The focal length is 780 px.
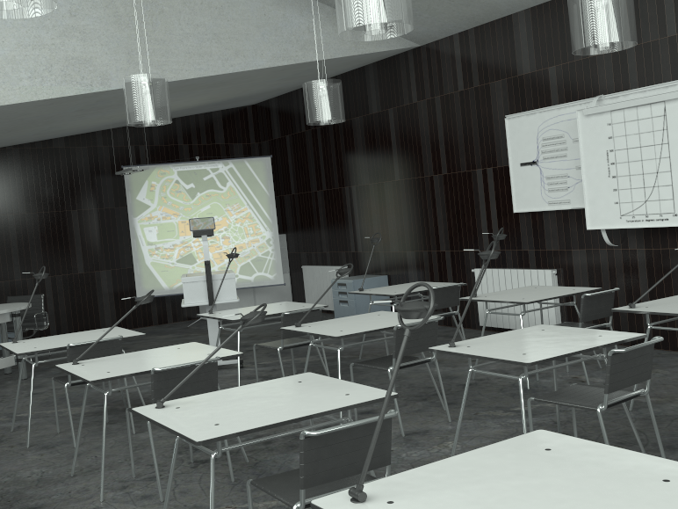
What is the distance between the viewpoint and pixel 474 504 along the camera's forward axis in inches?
78.7

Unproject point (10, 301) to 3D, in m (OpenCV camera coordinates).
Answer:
(-3.93, 0.57, 9.15)

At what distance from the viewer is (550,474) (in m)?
2.17

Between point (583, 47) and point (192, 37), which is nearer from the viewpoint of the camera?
point (583, 47)

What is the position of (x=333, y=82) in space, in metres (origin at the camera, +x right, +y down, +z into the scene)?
(-0.05, -1.54, 6.91)

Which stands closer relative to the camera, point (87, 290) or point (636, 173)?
point (636, 173)

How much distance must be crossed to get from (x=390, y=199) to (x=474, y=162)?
1.53m

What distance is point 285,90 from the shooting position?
36.3ft

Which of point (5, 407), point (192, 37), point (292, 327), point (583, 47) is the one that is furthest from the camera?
point (192, 37)

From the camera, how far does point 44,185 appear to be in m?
10.4

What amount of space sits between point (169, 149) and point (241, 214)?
1.73 metres

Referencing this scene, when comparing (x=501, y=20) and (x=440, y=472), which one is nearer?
(x=440, y=472)

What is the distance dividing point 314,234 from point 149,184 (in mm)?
2438

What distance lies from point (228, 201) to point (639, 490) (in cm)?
899

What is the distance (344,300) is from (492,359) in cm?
600

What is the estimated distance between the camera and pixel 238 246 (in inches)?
419

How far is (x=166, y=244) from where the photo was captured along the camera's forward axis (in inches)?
412

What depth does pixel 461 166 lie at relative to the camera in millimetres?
8615

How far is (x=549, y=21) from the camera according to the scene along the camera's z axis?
7.48 meters

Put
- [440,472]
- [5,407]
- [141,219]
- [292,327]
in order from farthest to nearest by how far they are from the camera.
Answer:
[141,219]
[5,407]
[292,327]
[440,472]

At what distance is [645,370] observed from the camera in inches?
151

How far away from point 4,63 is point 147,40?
1.32 metres

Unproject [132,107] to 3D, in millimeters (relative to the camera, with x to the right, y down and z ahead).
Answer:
(-1606, -1139, 5953)
